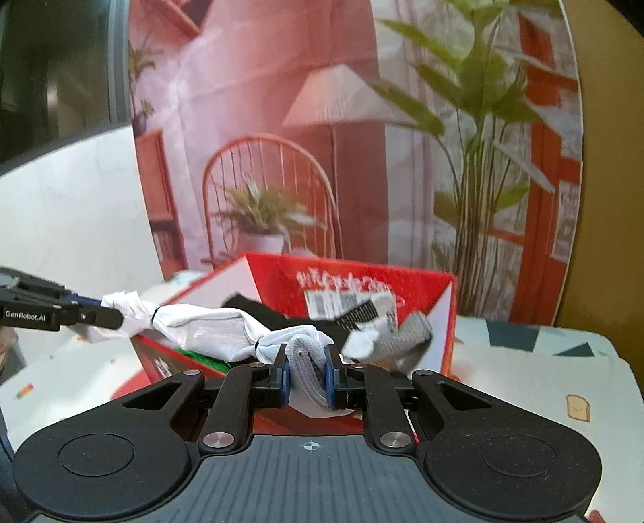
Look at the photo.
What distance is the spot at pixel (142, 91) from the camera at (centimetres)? It's roughly 75.6 centimetres from the lens.
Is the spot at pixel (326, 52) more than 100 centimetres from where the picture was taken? No.
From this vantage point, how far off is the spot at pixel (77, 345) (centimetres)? It's 47.5 centimetres away.
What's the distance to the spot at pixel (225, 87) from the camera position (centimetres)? I'd estimate 62.6 centimetres.
